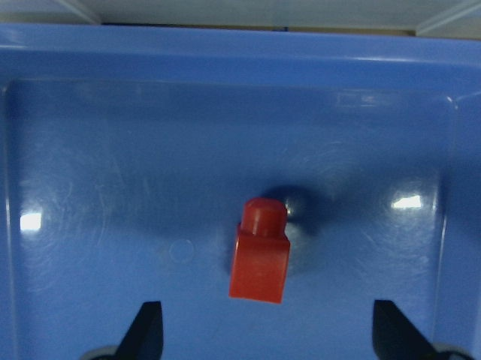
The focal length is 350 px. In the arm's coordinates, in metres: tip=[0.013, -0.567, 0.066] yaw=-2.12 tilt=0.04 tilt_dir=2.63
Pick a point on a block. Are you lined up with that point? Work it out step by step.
Block: pixel (259, 254)
Where the gripper would land: (264, 278)
Gap right in the image ≈ -0.003 m
Gap up in the image ≈ 0.014 m
Image right, in the arm's axes = (cos(yaw), sin(yaw)) = (cos(-2.12), sin(-2.12)) = (-0.522, -0.853)
Image up, in the arm's axes = (-sin(yaw), cos(yaw)) = (0.853, -0.522)
Move = gap right × image right + gap up × image up = -0.003 × (-0.522, -0.853) + 0.014 × (0.853, -0.522) = (0.014, -0.005) m
Goal = tip + move = (0.013, -0.567) + (0.014, -0.005) = (0.027, -0.572) m
Length of the move = √(0.014² + (-0.005)²) = 0.015 m
Lined up (within 0.02 m)? 0.015 < 0.02, so yes
